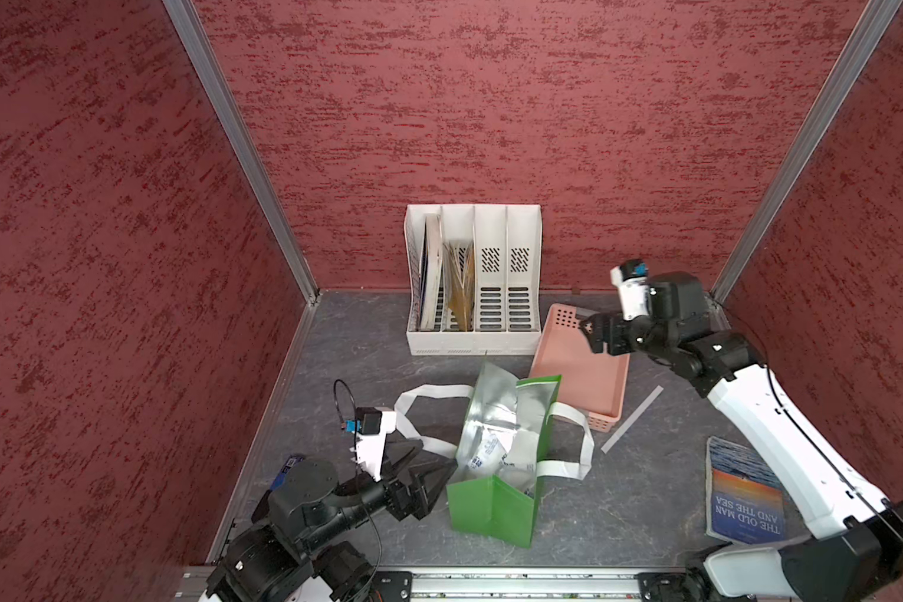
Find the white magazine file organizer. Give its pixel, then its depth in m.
(476, 288), 1.221 m
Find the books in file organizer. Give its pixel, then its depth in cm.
(440, 262), 95.6 cm
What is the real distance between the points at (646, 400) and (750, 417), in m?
0.534
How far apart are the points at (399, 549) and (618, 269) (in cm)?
64.8
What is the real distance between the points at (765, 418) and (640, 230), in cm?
73.5
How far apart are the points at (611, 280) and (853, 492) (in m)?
0.403
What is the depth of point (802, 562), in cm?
44.4
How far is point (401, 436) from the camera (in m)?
0.695
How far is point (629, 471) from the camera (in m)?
0.904
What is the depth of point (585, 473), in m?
0.729
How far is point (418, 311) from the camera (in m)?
1.094
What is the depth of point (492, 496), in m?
0.695
